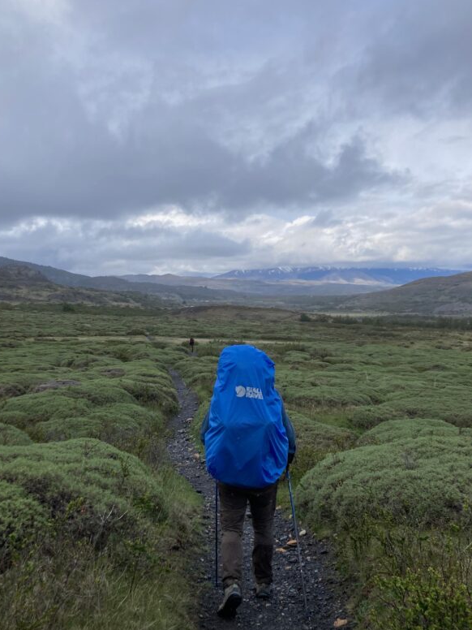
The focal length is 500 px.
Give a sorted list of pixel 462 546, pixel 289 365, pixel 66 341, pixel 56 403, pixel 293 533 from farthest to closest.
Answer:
1. pixel 66 341
2. pixel 289 365
3. pixel 56 403
4. pixel 293 533
5. pixel 462 546

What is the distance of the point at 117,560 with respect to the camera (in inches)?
249

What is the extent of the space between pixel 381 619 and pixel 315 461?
775 centimetres

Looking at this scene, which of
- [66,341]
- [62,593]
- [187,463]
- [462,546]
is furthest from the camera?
[66,341]

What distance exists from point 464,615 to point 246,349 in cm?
355

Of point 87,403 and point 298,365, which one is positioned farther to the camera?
point 298,365

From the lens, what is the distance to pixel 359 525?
319 inches

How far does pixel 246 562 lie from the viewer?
8.24 metres

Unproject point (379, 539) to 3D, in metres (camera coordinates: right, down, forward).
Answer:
(1.99, 3.13, 7.09)

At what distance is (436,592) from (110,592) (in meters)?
3.35

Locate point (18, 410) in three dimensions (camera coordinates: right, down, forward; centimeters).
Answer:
(-794, 350, 1803)

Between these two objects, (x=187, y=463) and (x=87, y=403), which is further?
(x=87, y=403)

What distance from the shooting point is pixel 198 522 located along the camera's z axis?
381 inches

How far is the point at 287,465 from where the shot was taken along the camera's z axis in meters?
6.72

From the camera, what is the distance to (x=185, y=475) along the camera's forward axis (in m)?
13.9

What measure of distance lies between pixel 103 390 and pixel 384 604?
17.1 metres

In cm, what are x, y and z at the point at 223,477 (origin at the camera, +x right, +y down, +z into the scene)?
(-16, 206, 632)

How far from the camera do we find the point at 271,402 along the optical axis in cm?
639

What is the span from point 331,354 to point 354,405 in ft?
102

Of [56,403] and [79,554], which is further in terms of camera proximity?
[56,403]

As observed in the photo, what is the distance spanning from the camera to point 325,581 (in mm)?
7419

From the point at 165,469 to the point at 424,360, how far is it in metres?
42.3

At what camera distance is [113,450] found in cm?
1021
